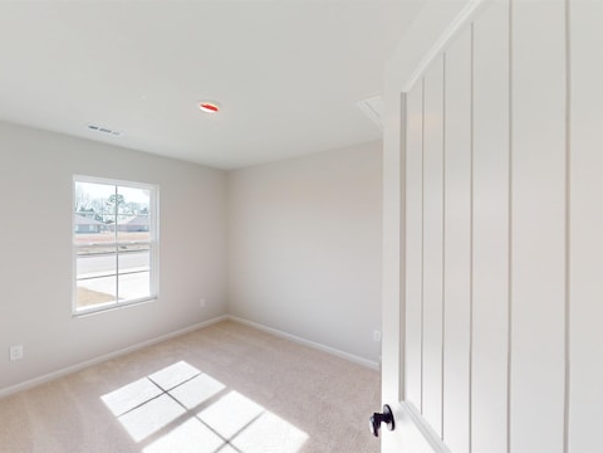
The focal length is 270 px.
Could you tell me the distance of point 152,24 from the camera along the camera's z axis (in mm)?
1167

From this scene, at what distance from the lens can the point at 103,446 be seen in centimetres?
167

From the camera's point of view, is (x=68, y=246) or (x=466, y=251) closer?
(x=466, y=251)

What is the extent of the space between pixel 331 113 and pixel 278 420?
231 cm

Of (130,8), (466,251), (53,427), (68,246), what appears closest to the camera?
(466,251)

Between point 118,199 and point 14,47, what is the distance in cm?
187

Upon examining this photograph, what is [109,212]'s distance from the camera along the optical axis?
2.86 metres

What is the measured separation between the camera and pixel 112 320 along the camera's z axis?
2.76 m

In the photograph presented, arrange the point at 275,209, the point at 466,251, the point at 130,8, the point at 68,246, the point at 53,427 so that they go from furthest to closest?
1. the point at 275,209
2. the point at 68,246
3. the point at 53,427
4. the point at 130,8
5. the point at 466,251

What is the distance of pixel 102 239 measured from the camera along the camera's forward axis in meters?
2.79

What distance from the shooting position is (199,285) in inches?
143

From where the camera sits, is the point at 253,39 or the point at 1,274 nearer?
the point at 253,39

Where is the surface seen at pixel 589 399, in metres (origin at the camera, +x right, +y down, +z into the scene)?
(0.31, 0.19, 0.32)

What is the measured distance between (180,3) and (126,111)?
4.02 ft

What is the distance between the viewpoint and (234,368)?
263 cm

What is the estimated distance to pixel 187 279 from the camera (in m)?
3.48

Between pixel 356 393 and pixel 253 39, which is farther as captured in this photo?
pixel 356 393

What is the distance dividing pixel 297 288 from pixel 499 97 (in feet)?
10.2

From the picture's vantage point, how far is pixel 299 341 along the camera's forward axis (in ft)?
10.7

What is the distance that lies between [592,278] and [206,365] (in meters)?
2.97

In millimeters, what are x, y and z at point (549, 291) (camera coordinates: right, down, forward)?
(312, 82, 362)

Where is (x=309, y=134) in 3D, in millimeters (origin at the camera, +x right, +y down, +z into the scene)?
(62, -863, 2549)

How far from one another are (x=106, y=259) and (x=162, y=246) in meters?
0.58
